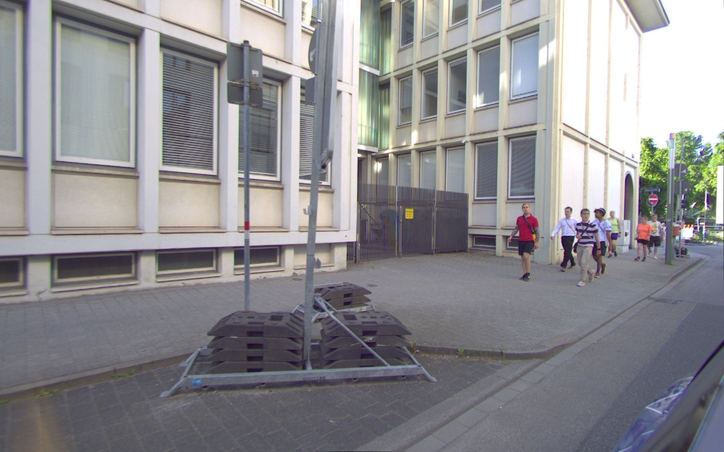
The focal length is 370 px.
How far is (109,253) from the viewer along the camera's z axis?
5.67m

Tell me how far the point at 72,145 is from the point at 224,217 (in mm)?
2368

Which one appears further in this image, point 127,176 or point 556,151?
point 556,151

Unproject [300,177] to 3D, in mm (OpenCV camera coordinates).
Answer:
(-1262, -956, 8335)

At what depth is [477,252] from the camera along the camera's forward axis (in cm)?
1343

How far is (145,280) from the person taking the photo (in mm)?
5868

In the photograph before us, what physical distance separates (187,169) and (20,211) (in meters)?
2.25

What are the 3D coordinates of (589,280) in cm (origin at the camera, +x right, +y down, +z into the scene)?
(569, 140, 918)

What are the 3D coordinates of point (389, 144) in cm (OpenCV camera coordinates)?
(145, -332, 1670)

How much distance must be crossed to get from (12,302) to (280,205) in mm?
4211

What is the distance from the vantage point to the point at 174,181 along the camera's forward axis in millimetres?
6197

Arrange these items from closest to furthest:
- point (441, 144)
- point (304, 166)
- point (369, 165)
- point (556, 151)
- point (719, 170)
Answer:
point (304, 166) < point (556, 151) < point (441, 144) < point (369, 165) < point (719, 170)

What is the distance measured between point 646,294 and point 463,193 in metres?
6.41

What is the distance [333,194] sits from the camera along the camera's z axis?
27.9 ft

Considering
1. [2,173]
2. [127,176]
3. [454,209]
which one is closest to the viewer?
[2,173]

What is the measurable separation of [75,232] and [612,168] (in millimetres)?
18465

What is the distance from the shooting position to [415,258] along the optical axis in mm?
10869

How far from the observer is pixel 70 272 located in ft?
17.7

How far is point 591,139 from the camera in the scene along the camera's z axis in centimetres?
1371

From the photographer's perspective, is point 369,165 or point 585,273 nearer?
point 585,273

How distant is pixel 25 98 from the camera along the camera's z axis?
4981mm

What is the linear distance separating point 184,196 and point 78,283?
75.8 inches

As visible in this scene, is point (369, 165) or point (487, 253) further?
point (369, 165)
